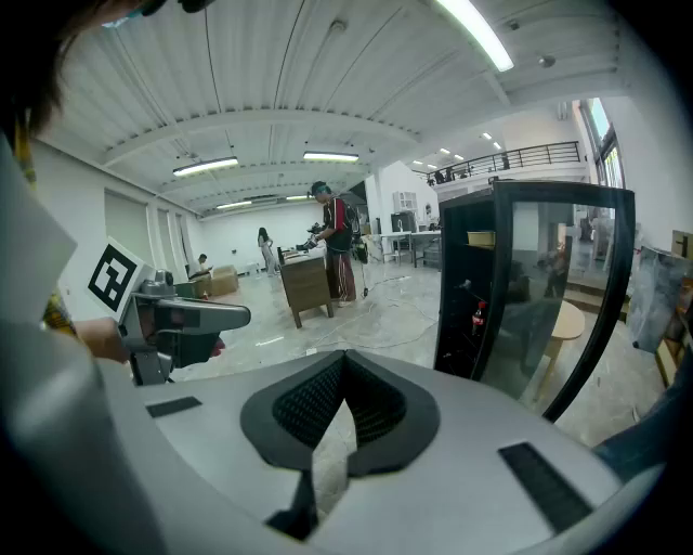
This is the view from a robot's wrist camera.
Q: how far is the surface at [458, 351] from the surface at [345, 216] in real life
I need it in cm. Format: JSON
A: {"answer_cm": 181.9}
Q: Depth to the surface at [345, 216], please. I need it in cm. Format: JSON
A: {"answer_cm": 201.0}
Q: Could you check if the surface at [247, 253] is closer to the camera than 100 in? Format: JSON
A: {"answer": false}
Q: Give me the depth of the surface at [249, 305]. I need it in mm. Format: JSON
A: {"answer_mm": 2773}
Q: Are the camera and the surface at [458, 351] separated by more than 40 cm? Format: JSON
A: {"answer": true}
